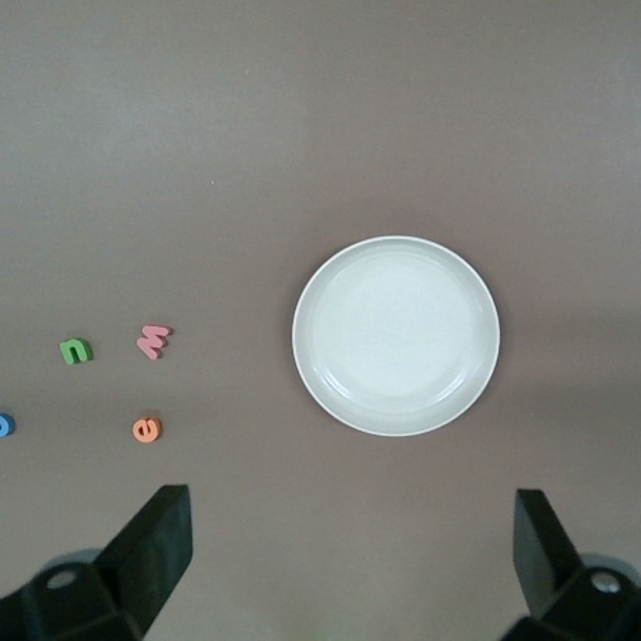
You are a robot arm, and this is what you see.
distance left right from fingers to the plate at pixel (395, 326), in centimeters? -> 1.6 centimeters to the right, approximately.
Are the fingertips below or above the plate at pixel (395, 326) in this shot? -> The fingertips appear below the plate at pixel (395, 326) in the shot.
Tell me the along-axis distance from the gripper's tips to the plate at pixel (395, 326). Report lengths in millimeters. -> 384 millimeters forward.
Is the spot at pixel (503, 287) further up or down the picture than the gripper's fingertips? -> In the picture, the spot at pixel (503, 287) appears further up.
